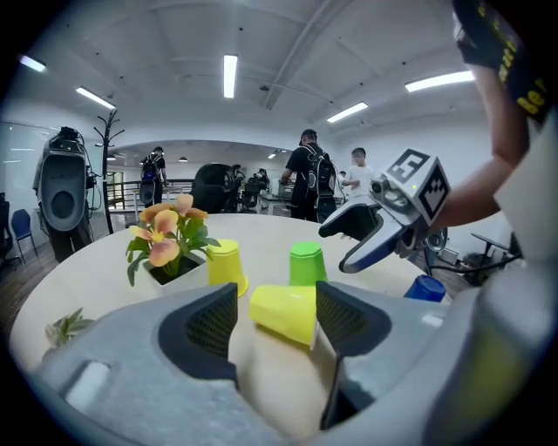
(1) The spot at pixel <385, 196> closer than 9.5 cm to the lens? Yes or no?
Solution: no
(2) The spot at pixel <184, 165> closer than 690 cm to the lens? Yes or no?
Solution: yes
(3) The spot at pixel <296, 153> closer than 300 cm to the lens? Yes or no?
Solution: yes
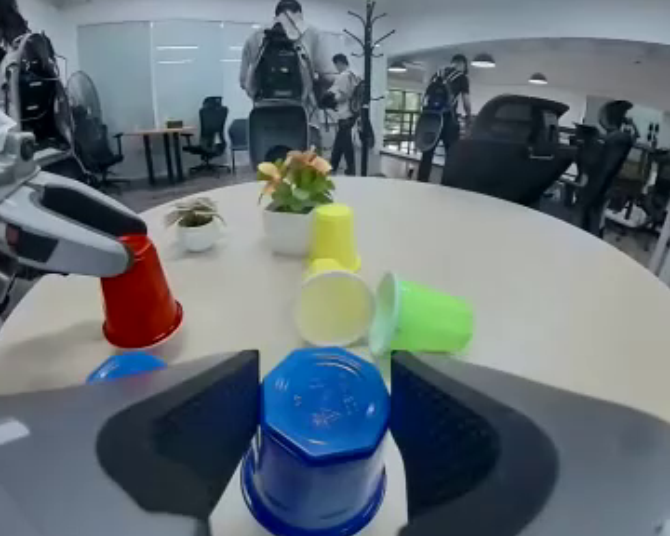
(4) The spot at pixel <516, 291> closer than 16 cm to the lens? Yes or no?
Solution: no
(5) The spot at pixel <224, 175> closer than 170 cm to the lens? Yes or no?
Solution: no
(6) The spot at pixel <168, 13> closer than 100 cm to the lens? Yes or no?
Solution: no
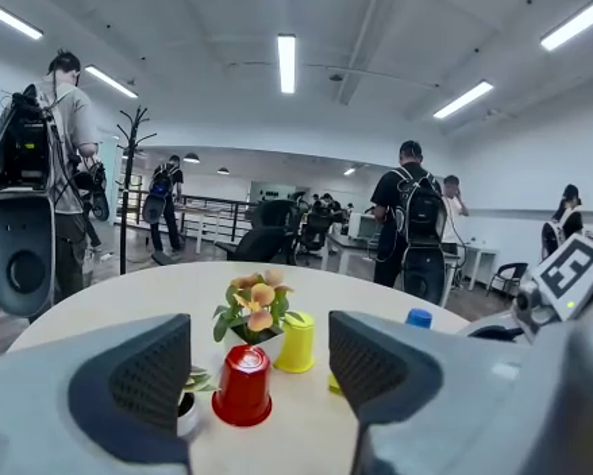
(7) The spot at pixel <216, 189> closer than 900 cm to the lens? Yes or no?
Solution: yes
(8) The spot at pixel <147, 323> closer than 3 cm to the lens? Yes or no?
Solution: no
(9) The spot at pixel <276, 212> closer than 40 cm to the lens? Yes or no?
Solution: no
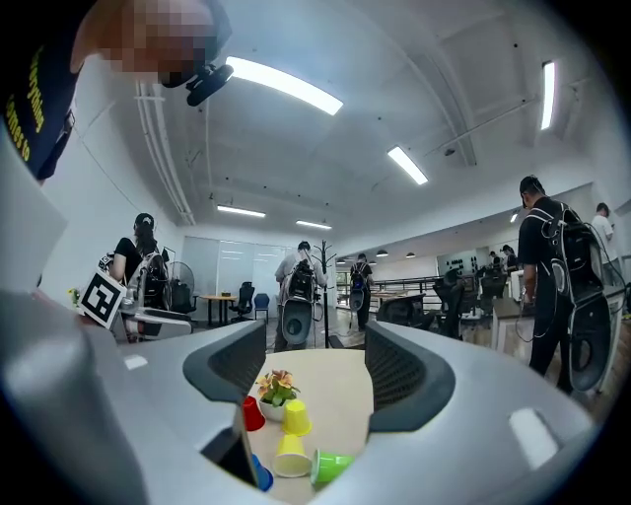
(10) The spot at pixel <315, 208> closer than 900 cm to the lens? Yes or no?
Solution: yes
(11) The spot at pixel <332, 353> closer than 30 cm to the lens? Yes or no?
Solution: no
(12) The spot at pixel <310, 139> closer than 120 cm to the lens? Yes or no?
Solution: no
